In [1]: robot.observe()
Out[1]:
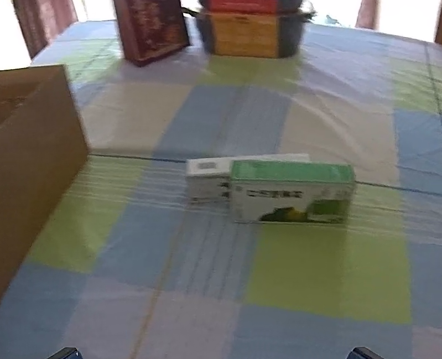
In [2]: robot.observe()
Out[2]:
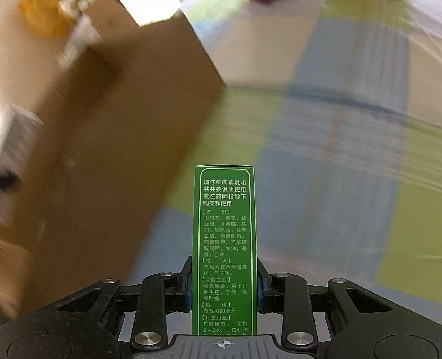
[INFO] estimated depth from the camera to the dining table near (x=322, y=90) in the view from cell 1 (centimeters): 58.0
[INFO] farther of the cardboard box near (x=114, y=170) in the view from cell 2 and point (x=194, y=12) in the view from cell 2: point (x=194, y=12) in the view from cell 2
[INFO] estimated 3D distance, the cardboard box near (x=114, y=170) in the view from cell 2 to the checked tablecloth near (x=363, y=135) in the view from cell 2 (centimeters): 23.5
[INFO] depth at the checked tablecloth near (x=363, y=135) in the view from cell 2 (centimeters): 22.6
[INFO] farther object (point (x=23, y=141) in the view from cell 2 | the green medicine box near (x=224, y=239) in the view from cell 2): point (x=23, y=141) in the view from cell 2
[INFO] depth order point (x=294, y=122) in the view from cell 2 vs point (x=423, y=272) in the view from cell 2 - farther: point (x=294, y=122) in the view from cell 2
